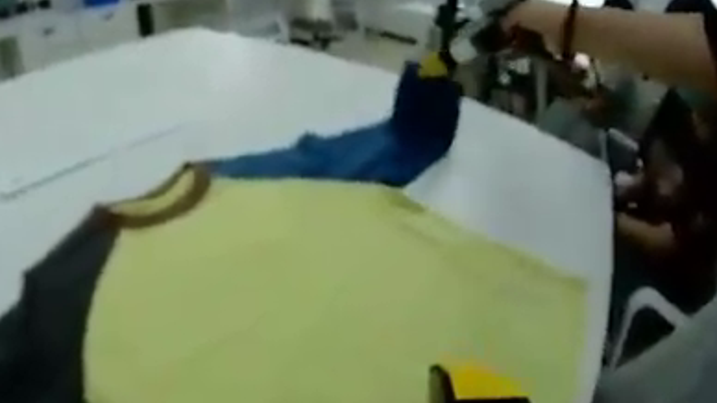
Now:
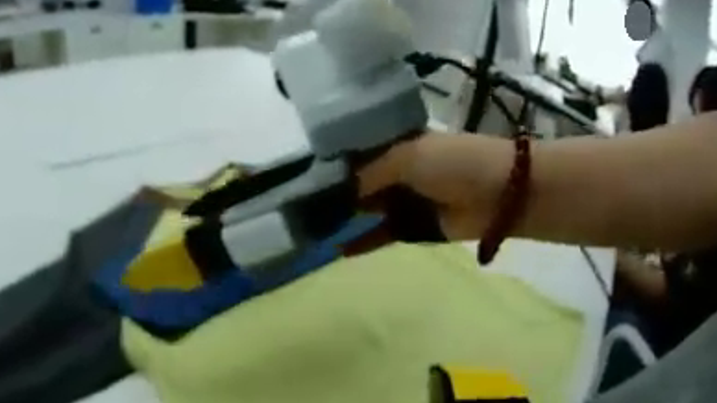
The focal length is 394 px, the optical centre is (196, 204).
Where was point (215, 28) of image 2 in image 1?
[169, 9]
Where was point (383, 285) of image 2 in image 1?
[365, 282]
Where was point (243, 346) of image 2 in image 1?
[214, 380]
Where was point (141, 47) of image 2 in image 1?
[97, 41]
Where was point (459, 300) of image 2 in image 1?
[451, 286]
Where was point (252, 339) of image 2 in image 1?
[223, 370]
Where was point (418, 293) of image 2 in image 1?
[405, 285]
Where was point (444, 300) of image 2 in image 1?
[434, 288]
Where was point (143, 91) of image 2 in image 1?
[94, 92]
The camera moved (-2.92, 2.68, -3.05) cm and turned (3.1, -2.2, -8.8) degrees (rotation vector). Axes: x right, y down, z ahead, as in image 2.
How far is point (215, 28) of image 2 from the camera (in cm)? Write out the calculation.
Match in image 1: (169, 9)
Lens distortion: too large to triangulate
Depth by eye ≈ 338.8 cm
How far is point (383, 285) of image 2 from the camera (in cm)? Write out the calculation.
Match in image 1: (365, 282)
Lens distortion: too large to triangulate
Depth by eye ≈ 30.2 cm
